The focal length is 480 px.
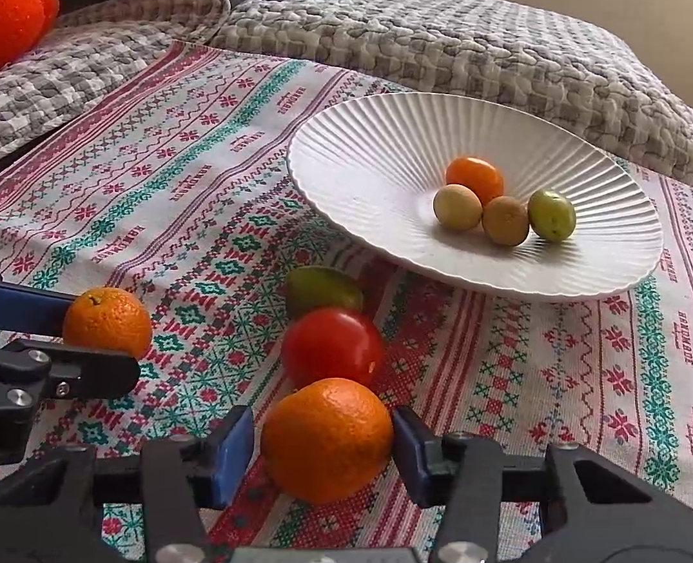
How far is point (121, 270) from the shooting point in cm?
21.9

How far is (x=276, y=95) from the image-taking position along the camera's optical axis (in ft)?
1.24

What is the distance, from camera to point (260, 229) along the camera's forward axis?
0.24m

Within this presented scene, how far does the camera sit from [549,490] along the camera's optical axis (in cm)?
7.9

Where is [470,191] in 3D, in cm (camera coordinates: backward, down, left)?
(-24.9, -4.8, -6.7)

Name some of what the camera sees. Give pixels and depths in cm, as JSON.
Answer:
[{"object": "bowl", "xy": [357, 157], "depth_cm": 27.4}, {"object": "tomato", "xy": [332, 347], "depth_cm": 16.7}, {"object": "larger orange", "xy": [328, 438], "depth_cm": 13.0}]

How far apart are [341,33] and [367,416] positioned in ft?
1.37

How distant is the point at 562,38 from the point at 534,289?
0.46 meters

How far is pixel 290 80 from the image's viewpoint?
392 mm

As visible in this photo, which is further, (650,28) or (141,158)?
(650,28)

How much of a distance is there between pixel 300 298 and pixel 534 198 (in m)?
0.14

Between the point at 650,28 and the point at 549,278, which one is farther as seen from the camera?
the point at 650,28

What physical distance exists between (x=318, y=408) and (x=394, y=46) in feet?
1.30

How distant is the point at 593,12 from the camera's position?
1.43 metres

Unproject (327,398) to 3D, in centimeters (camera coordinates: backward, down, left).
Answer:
(-13.7, 3.4, 0.5)

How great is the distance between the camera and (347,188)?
0.808 ft

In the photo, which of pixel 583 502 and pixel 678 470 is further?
pixel 678 470

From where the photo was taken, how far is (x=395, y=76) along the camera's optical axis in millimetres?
428
